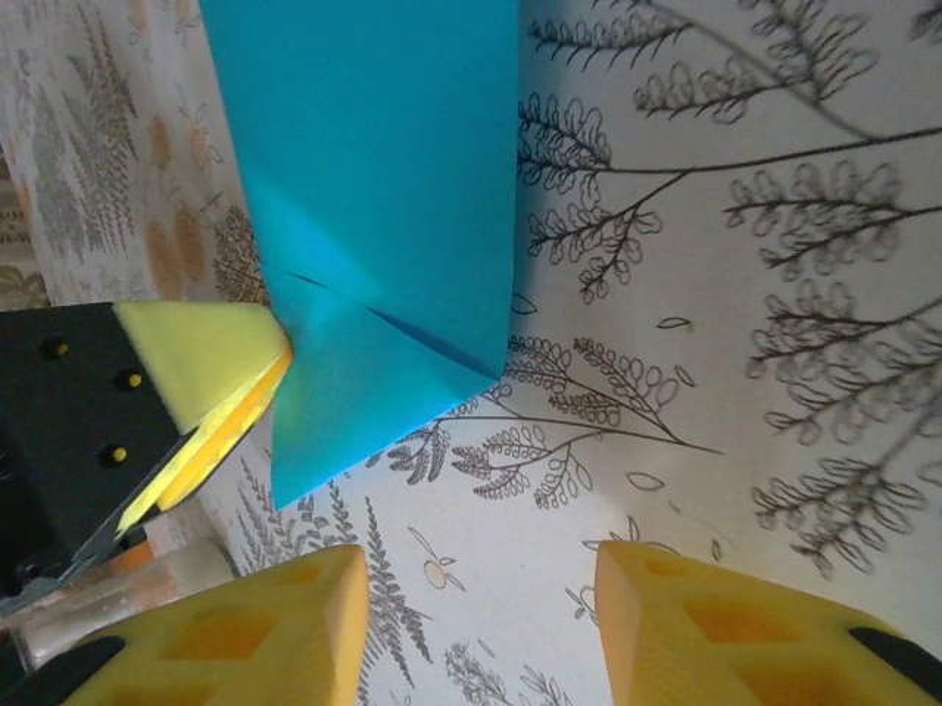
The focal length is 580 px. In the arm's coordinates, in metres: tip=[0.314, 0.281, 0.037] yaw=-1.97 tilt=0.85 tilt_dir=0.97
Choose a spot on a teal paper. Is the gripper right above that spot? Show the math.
Teal paper: pixel (371, 109)
Where the gripper would land: (572, 517)
Gap right in the image ≈ -0.044 m
Gap up in the image ≈ 0.075 m
Image right, in the arm's axes = (cos(yaw), sin(yaw)) = (cos(-1.97), sin(-1.97)) = (-0.389, -0.921)
Image up, in the arm's axes = (-sin(yaw), cos(yaw)) = (0.921, -0.389)
Move = gap right × image right + gap up × image up = -0.044 × (-0.389, -0.921) + 0.075 × (0.921, -0.389) = (0.086, 0.011) m
New position = tip + move = (0.314, 0.281) + (0.086, 0.011) = (0.400, 0.292) m
Length of the move = √(0.086² + 0.011²) = 0.087 m
Lined up (within 0.02 m)? 0.087 ≥ 0.02, so no
